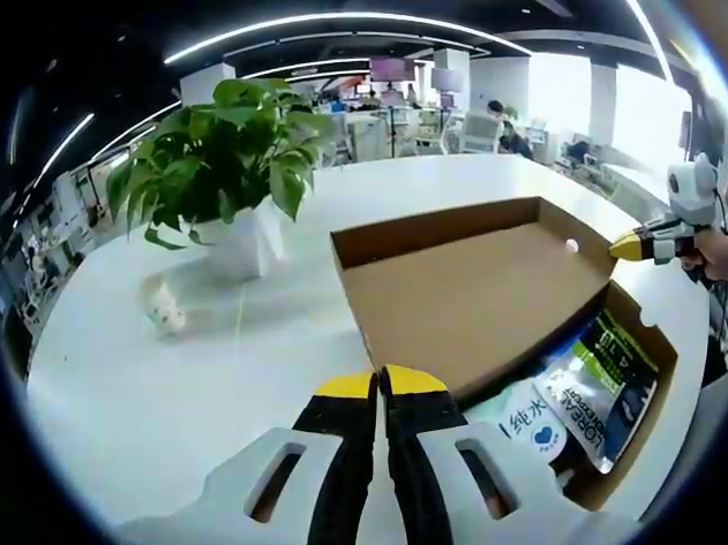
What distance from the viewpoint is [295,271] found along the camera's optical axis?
390 mm

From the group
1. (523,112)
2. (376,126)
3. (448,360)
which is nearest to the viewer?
(448,360)

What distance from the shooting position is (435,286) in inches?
8.43

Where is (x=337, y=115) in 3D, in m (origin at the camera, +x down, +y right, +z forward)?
(-1.793, -0.322, 2.398)

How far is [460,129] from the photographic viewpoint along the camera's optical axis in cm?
238.2

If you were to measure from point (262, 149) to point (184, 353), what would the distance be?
311mm

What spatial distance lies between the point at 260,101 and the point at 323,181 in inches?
19.26

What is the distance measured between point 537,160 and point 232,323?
4.916 meters

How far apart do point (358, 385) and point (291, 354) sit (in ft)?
0.667

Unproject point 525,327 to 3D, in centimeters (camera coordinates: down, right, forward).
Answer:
(4.7, 13.3, 16.8)

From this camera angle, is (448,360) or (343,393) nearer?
(343,393)

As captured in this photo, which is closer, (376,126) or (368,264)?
(368,264)

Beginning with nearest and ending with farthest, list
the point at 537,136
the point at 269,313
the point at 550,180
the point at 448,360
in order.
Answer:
1. the point at 448,360
2. the point at 269,313
3. the point at 550,180
4. the point at 537,136

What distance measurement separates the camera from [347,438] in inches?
2.44

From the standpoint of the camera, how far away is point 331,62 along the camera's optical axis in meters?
4.435

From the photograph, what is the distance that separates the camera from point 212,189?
0.246m

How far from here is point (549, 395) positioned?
13.3 cm

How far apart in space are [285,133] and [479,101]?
6336mm

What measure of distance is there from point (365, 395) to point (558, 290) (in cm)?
22.2

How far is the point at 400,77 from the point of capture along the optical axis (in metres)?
2.393

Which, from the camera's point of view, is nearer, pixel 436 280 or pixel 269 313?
pixel 436 280

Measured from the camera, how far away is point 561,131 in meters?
2.892

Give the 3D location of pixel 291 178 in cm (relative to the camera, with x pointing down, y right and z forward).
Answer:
(-10.3, -8.0, 24.7)
